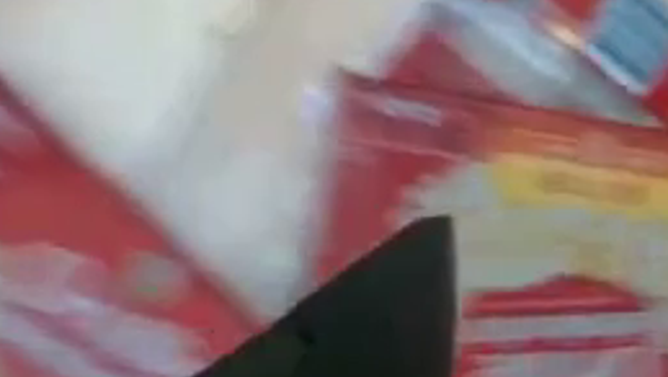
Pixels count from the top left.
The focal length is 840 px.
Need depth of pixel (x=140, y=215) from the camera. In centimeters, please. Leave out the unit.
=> 23.4
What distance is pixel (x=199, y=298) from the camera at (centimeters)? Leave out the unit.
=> 23.2
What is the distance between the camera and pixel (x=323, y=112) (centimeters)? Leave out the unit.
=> 24.2
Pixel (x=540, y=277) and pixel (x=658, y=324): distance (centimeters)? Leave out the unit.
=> 4.0
